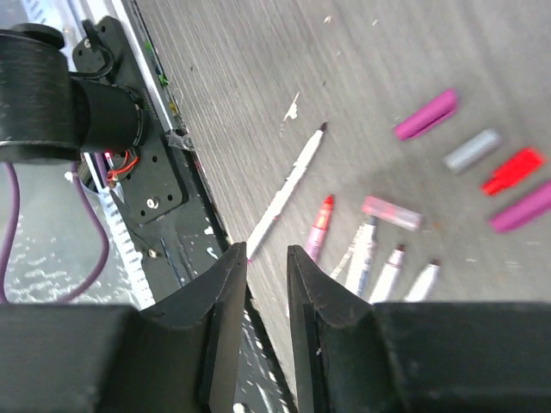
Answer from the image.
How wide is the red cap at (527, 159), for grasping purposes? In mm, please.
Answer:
13 mm
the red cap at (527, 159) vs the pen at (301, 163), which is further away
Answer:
The pen
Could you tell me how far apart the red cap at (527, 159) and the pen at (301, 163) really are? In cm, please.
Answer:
14.3 cm
